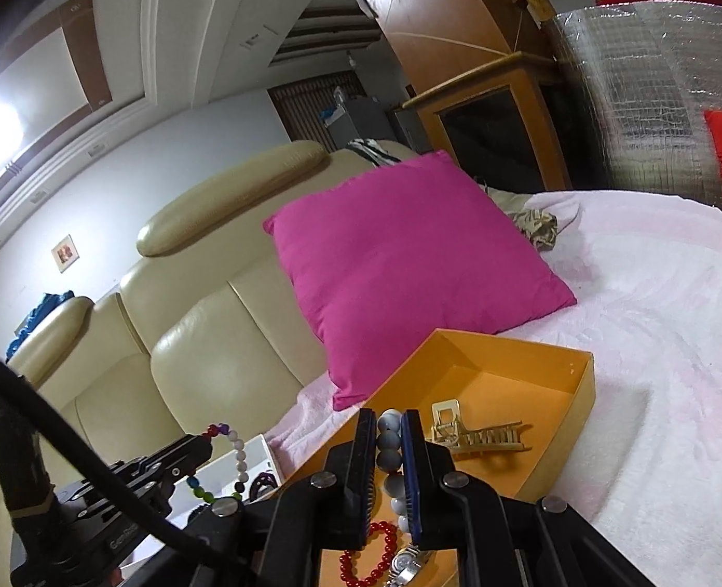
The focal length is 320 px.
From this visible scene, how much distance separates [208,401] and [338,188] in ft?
1.349

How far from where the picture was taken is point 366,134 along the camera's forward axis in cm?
376.2

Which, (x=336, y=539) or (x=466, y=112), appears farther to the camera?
(x=466, y=112)

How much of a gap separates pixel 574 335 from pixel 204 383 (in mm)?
560

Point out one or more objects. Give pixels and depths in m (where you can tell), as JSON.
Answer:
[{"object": "wristwatch", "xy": [405, 566], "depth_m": 0.178}, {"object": "red bead bracelet", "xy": [371, 556]}, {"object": "pale grey bead bracelet", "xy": [390, 454]}]

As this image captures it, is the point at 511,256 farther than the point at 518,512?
Yes

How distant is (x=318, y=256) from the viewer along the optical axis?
1.464 feet

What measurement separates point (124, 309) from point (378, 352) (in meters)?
0.719

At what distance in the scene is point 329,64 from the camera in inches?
149.96

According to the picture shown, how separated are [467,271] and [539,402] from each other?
0.645 ft

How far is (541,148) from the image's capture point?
2.175 ft

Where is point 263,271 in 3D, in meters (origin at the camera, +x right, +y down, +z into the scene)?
(-0.174, -0.042, 0.557)

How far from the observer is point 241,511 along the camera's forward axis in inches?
2.47

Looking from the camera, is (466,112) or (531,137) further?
(466,112)

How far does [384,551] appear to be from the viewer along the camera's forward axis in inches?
8.05

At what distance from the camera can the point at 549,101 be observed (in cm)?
62.2

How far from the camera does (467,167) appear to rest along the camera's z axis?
2.929ft

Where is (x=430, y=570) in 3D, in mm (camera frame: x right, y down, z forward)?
(50, 212, 173)
